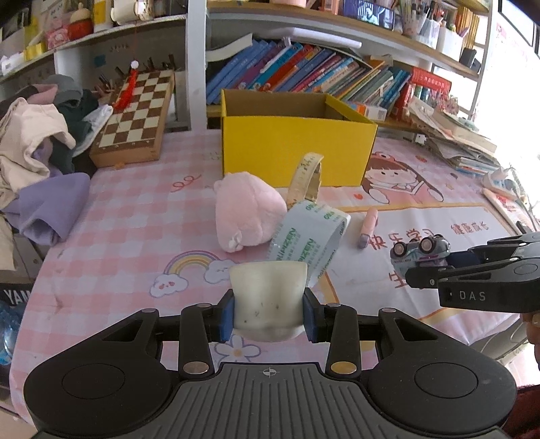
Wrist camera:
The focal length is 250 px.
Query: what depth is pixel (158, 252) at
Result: Roughly 27.9 centimetres.
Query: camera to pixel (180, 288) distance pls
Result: I'd say 24.6 centimetres.
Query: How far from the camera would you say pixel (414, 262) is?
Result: It's 20.2 centimetres away.
